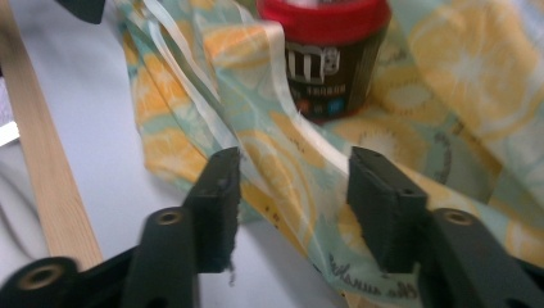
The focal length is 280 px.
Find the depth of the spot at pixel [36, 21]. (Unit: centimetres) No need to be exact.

Approximately 26 cm.

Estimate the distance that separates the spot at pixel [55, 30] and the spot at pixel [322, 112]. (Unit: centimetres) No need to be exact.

I'd say 26 cm.

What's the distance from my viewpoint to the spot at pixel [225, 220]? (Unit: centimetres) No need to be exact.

7 cm.

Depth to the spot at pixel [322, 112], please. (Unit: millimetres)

Looks like 154 mm.

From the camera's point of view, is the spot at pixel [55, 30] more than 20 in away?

No

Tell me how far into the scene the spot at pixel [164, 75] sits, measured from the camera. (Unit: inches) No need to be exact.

About 7 in.

